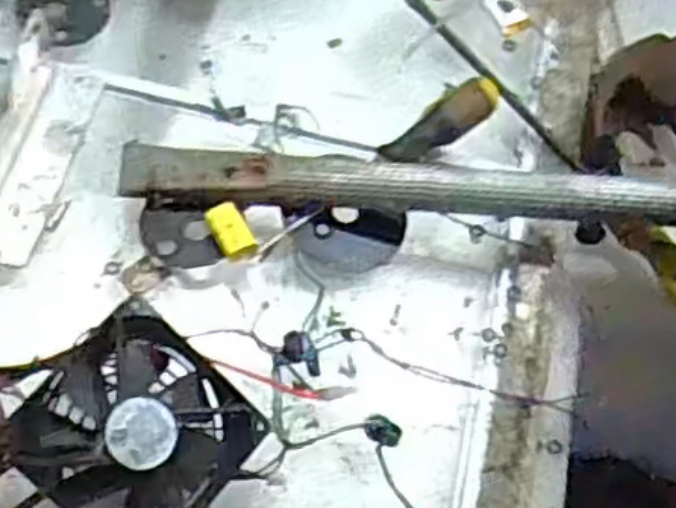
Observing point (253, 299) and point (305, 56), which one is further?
point (305, 56)

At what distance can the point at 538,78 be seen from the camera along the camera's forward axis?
1.964ft

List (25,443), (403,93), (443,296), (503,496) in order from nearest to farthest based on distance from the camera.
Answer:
1. (25,443)
2. (503,496)
3. (443,296)
4. (403,93)

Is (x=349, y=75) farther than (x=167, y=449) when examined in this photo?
Yes

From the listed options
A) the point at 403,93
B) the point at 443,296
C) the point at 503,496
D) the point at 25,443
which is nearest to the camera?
the point at 25,443

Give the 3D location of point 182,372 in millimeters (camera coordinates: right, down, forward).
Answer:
(-76, 58, 453)

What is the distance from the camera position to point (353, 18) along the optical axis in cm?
61.3

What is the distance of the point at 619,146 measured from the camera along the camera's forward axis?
59.5 centimetres

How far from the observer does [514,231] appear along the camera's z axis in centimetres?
54.2

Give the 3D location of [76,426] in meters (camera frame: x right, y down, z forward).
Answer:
(-0.121, 0.080, 0.422)

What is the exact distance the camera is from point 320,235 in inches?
20.35

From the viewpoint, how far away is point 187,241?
0.503 metres

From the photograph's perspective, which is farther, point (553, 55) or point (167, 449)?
point (553, 55)

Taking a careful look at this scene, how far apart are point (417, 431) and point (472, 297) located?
85 millimetres

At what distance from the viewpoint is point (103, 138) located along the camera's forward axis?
54.6cm

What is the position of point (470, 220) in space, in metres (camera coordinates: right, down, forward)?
(0.075, -0.018, 0.541)

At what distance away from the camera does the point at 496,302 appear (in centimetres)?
51.7

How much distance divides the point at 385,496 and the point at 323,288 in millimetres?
118

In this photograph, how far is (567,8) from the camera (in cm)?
62.9

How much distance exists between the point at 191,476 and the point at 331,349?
0.100 metres

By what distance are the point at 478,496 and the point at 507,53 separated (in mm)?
286

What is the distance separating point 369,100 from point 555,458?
0.794 ft

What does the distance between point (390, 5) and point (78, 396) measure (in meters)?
0.334
